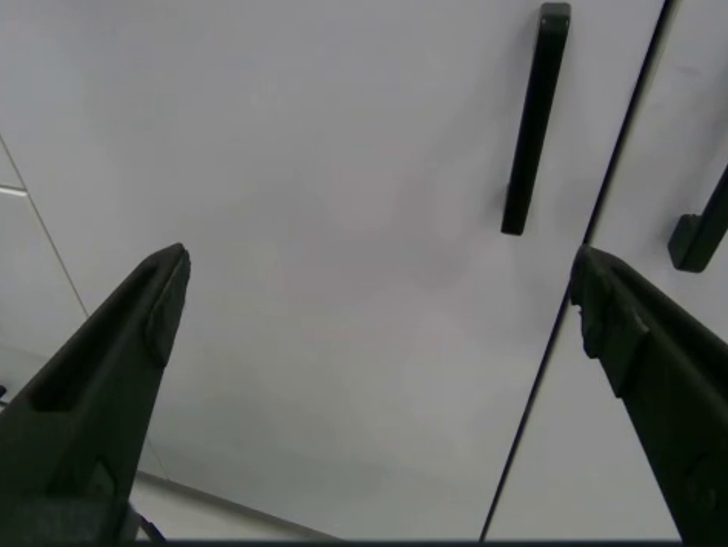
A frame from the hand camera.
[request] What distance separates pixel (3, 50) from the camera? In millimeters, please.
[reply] Approximately 299 mm
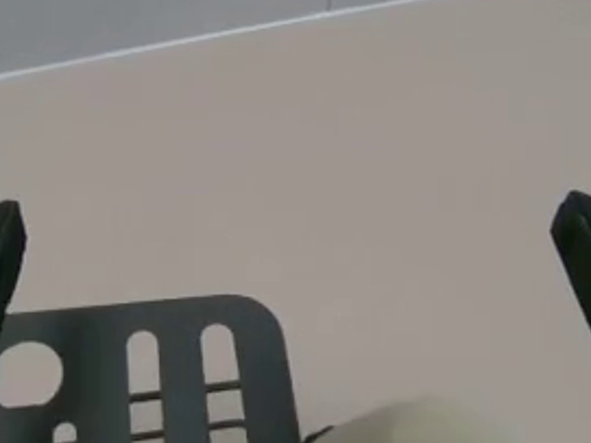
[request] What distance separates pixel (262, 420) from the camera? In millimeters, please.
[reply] Approximately 153 mm
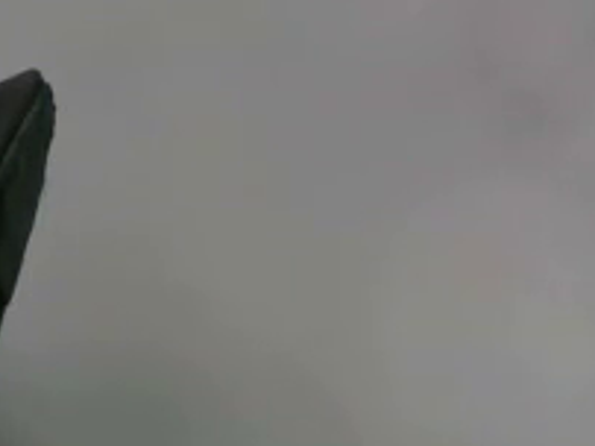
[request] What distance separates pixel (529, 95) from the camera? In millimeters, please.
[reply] Approximately 297 mm
